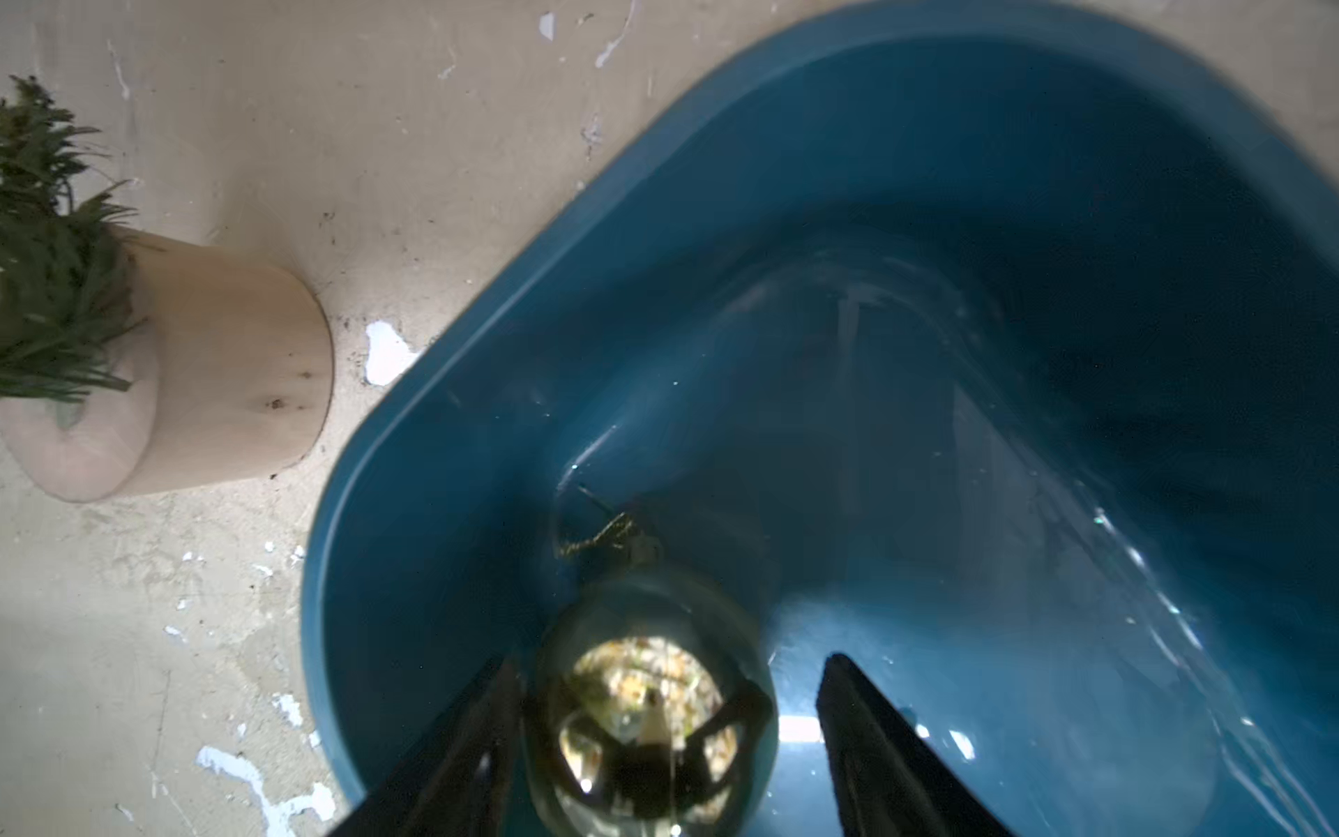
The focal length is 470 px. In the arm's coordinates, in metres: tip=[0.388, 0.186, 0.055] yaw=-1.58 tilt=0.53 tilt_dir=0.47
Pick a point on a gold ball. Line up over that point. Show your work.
Gold ball: pixel (648, 718)
Going straight down, the gripper lands at: (669, 685)
Gap right in the picture ≈ -0.001 m
Gap up in the picture ≈ 0.000 m
Picture right, in the arm's axes = (cos(yaw), sin(yaw)) = (cos(-1.58), sin(-1.58)) = (-0.009, -1.000)
Picture up, in the arm's axes = (-sin(yaw), cos(yaw)) = (1.000, -0.009)
Move = gap right × picture right + gap up × picture up = -0.001 × (-0.009, -1.000) + 0.000 × (1.000, -0.009) = (0.000, 0.001) m
Target = tip + move = (0.388, 0.186) + (0.000, 0.001) = (0.388, 0.187) m
Length of the move = √(0.000² + 0.001²) = 0.001 m
Lined up before the move (within 0.02 m)? 0.001 < 0.02, so yes
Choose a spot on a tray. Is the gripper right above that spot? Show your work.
Tray: pixel (507, 349)
Going straight down, the gripper lands at: (669, 685)
Gap right in the picture ≈ -0.027 m
Gap up in the picture ≈ 0.062 m
Picture right, in the arm's axes = (cos(yaw), sin(yaw)) = (cos(-1.58), sin(-1.58)) = (-0.009, -1.000)
Picture up, in the arm's axes = (-sin(yaw), cos(yaw)) = (1.000, -0.009)
Move = gap right × picture right + gap up × picture up = -0.027 × (-0.009, -1.000) + 0.062 × (1.000, -0.009) = (0.062, 0.026) m
Target = tip + move = (0.388, 0.186) + (0.062, 0.026) = (0.450, 0.212) m
Length of the move = √(0.062² + 0.026²) = 0.067 m
Lined up (within 0.02 m)? 0.067 ≥ 0.02, so no
